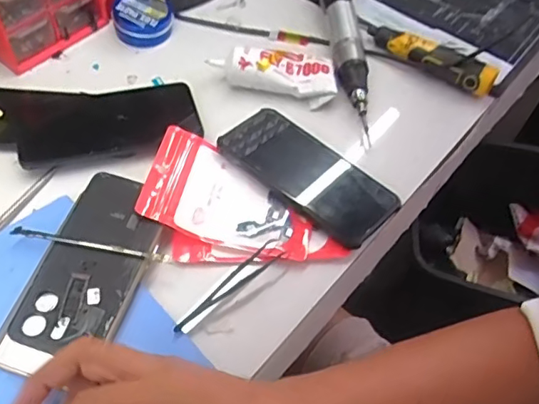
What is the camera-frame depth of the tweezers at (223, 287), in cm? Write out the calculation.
Edge pixels: (176, 332), (280, 250)
Real span parallel to the image plane ≈ 10.6 cm
Span in the image = √((280 − 176)² + (332 − 250)²) = 132 px
Focal length ≈ 540 px
Distance from the camera = focal length × real span / span in the image = 540 × 10.6 / 132 = 43.4 cm
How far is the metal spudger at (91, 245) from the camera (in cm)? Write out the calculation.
Edge pixels: (12, 231), (171, 259)
Real span parallel to the image plane ≈ 13.0 cm
Span in the image = √((171 − 12)² + (259 − 231)²) = 161 px
Distance from the camera = focal length × real span / span in the image = 540 × 13.0 / 161 = 43.6 cm
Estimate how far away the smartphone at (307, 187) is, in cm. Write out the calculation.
Edge pixels: (234, 126), (378, 228)
Real span parallel to the image plane ≈ 16.1 cm
Span in the image = √((378 − 234)² + (228 − 126)²) = 176 px
Distance from the camera = focal length × real span / span in the image = 540 × 16.1 / 176 = 49.4 cm
